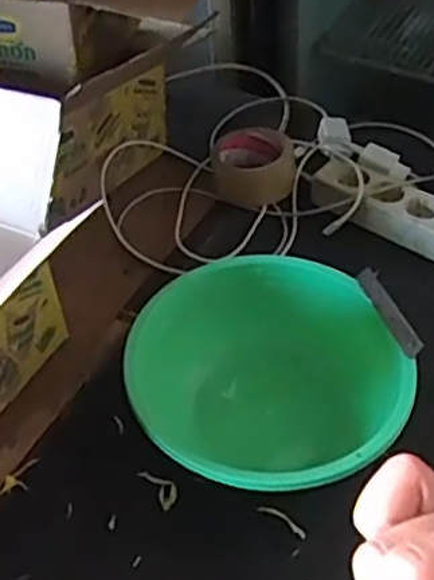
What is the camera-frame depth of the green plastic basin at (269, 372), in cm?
63.5
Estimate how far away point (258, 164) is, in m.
0.874
